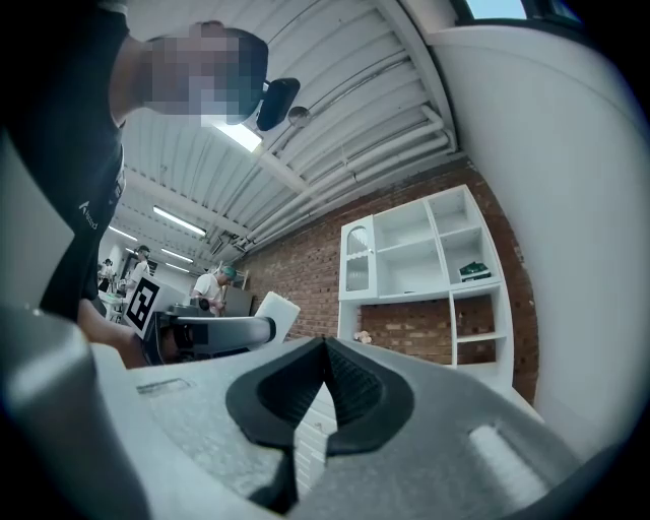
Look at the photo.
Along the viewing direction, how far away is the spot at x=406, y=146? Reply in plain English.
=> Approximately 1281 mm.
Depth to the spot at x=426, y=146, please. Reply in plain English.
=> About 1125 mm.
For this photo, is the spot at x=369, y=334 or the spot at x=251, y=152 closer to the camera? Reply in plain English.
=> The spot at x=369, y=334, I think.
